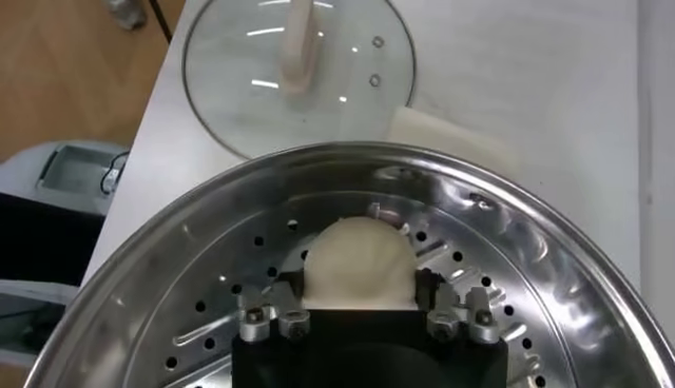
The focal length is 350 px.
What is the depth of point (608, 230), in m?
0.399
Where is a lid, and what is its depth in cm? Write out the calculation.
Location: (264, 119)
Edge pixels: (184, 78), (413, 78)
Size in the image = 413 - 184 = 229 px
Physical size: about 28.2 cm
Distance from the camera = focal length * physical size / size in the image = 350 * 28.2 / 229 = 43.1 cm
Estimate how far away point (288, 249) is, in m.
0.250
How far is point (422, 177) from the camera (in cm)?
24.3
